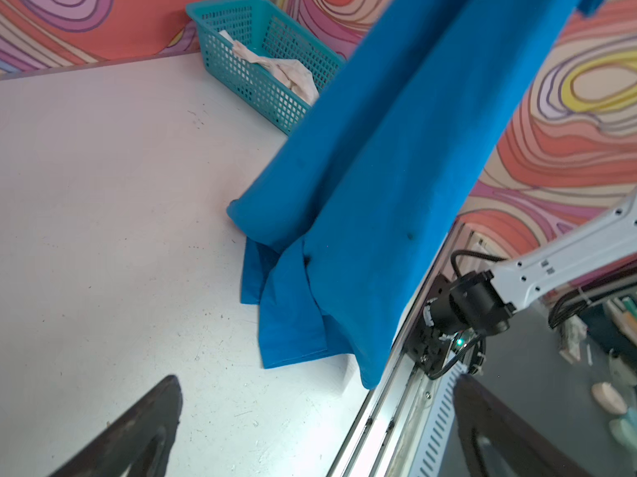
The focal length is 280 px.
depth at pixel 169,129: 49.9 centimeters
farther from camera (pixel 182,422 vs the off-white t-shirt seen at 287,73): The off-white t-shirt seen at 287,73
camera range to pixel 132,445: 7.2 centimeters
pixel 560,407 to the off-white t-shirt seen at 287,73 straight line: 86.0 centimeters
pixel 98,255 depth from viewpoint: 35.5 centimeters
pixel 272,325-to-pixel 560,407 depth gap: 13.9 centimeters
